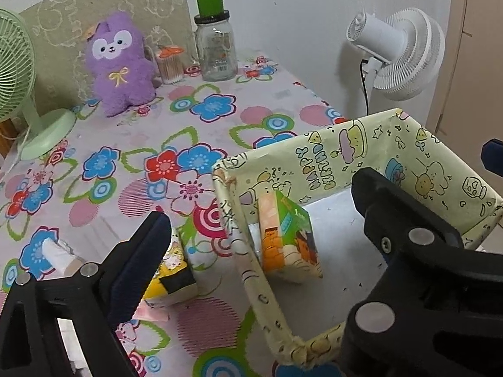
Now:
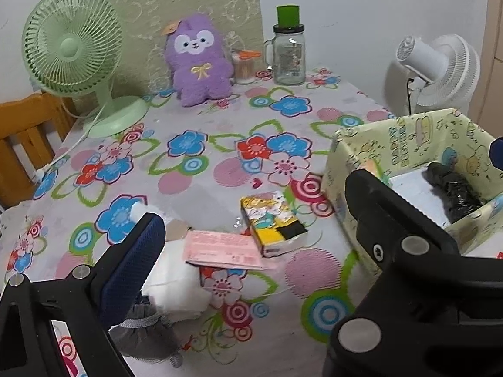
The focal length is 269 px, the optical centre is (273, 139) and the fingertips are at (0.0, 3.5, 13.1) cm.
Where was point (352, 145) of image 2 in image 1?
[241, 178]
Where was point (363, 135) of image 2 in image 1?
[255, 164]
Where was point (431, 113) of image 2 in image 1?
[362, 121]
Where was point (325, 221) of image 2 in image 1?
[226, 262]
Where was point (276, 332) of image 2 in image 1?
out of view
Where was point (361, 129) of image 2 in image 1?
[252, 155]
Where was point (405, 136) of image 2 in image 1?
[324, 155]
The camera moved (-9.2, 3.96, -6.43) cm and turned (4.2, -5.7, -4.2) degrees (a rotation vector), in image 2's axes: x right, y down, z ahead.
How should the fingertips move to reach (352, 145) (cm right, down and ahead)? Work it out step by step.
Match in image 1: (241, 178)
Lens distortion: small
Without the rotation = (241, 178) rotated by (-4.2, 5.7, 4.2) degrees = (264, 197)
Shift in x = 264 − 352 = -88 px
Pixels from centre = 264 − 273 = -9 px
Depth = (focal length × move right − pixels from centre × move ahead) / shift = (269 × (-9.2) − (-9) × (-6.43)) / (-88) = (-2474.8 − 57.87) / (-88) = -2532.67 / (-88) = 28.8 cm
Right of the camera ≈ 8.8 cm
Down from the camera ≈ 0.6 cm
From the fingertips = (right, down, depth) − fingertips = (8.8, 0.6, 28.8) − (0.0, 3.5, 13.1) = (8.8, -2.9, 15.7) cm
Is that point where the fingertips would close? no
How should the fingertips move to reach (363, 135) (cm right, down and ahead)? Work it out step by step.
Match in image 1: (255, 164)
Lens distortion: small
Without the rotation = (255, 164) rotated by (-4.2, 5.7, 4.2) degrees = (279, 184)
Shift in x = 279 − 363 = -84 px
Pixels from centre = 279 − 273 = 6 px
Depth = (focal length × move right − pixels from centre × move ahead) / shift = (269 × (-9.2) − 6 × (-6.43)) / (-84) = (-2474.8 − (-38.58)) / (-84) = -2436.22 / (-84) = 29.0 cm
Right of the camera ≈ 10.1 cm
Down from the camera ≈ -0.5 cm
From the fingertips = (right, down, depth) − fingertips = (10.1, -0.5, 29.0) − (0.0, 3.5, 13.1) = (10.1, -4.0, 15.9) cm
Is that point where the fingertips would close? no
